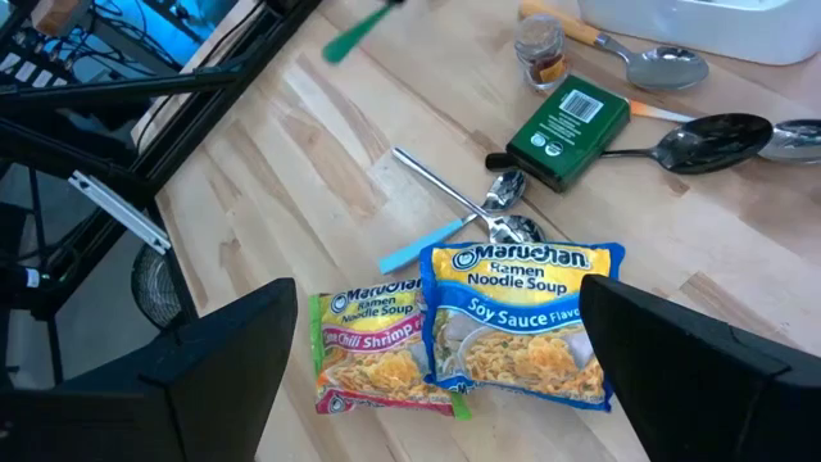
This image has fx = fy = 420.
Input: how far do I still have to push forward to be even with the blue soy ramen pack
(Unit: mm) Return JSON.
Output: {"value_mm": 150}
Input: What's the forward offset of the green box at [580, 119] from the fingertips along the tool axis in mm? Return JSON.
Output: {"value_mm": 240}
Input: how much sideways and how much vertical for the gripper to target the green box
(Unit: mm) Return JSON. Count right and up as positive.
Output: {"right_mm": 123, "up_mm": 20}
